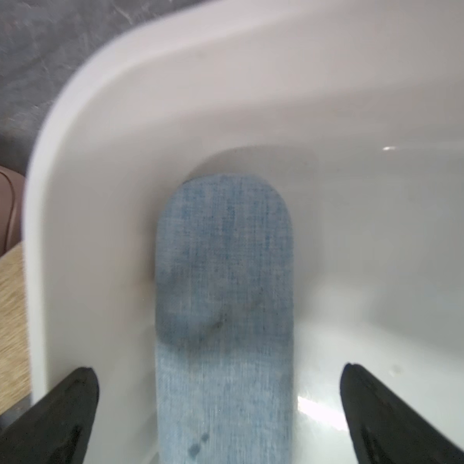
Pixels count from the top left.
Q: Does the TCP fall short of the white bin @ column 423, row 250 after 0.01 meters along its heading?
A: Yes.
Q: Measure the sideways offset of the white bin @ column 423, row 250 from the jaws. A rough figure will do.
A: Right: 3 inches.
